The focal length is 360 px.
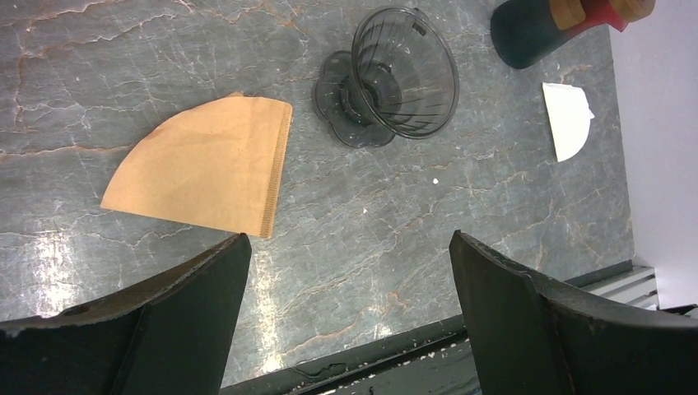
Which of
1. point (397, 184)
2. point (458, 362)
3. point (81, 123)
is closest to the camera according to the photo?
point (81, 123)

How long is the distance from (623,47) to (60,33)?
0.81 m

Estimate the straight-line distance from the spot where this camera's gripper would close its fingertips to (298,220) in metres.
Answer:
0.16

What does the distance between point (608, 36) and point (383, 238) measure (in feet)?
2.02

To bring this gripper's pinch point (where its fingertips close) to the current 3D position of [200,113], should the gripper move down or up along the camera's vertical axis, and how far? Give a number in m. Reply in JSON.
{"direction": "up", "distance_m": 0.083}

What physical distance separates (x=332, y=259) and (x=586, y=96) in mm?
526

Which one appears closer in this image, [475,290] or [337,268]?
[475,290]

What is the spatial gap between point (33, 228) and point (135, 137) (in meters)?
0.08

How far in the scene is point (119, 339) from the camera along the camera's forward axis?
0.07 meters

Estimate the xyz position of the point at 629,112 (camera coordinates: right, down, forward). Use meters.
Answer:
(0.494, -0.155, 0.633)

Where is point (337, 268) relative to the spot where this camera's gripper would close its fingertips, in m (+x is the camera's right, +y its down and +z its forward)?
(-0.014, 0.045, 0.172)

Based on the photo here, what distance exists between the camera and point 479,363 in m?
0.12

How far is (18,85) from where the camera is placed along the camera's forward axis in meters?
0.22

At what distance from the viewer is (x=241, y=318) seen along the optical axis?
0.28 m

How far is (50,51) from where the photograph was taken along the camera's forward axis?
22.8 centimetres

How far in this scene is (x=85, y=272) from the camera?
0.23m

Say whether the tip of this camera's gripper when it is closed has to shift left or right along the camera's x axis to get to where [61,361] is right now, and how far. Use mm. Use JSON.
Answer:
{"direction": "left", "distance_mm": 42}

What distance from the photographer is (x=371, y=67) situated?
0.32 m

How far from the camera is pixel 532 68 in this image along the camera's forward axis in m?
0.50

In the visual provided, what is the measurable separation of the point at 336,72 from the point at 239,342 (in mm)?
245

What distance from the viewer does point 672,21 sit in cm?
59.4

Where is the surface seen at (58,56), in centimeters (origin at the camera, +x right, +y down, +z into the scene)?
(-19.3, -9.3, 22.9)

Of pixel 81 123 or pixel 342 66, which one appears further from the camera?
pixel 342 66

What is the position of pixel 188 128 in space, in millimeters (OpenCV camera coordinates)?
(-122, -51, 260)

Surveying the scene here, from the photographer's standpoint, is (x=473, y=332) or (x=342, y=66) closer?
(x=473, y=332)

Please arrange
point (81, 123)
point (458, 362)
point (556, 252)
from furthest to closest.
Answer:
point (556, 252) > point (458, 362) > point (81, 123)
